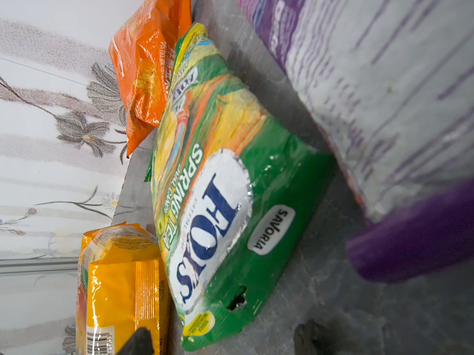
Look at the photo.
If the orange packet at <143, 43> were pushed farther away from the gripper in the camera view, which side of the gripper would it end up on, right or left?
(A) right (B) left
B
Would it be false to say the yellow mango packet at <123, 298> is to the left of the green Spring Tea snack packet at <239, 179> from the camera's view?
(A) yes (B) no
B
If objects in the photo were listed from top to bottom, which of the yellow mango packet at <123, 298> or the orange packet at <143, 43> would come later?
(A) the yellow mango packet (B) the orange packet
A
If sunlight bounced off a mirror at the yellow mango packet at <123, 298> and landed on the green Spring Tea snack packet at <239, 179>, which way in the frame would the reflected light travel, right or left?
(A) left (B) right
B
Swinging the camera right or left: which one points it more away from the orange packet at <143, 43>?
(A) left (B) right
B
